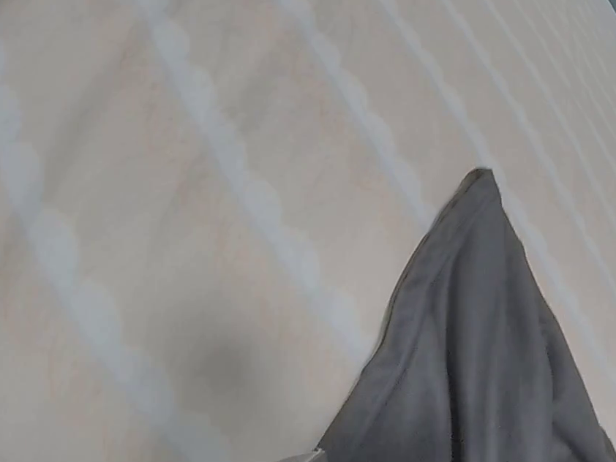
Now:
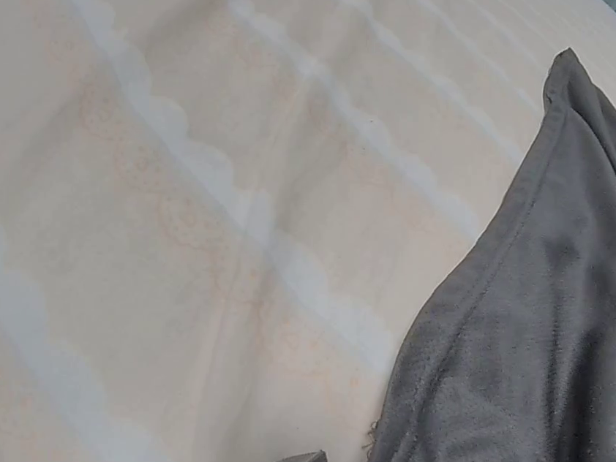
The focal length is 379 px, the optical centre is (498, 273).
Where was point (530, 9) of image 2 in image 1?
[474, 58]
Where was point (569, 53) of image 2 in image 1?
[484, 184]
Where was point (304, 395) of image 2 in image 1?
out of view
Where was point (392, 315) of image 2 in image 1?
out of view
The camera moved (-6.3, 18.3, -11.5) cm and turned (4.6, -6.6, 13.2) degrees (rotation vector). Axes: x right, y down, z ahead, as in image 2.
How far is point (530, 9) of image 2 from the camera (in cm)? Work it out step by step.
Same point in image 1: (474, 58)
Lens distortion: too large to triangulate
Depth ≈ 41.4 cm
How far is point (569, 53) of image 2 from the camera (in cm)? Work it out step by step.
Same point in image 1: (484, 184)
Lens distortion: too large to triangulate
Depth ≈ 34.0 cm
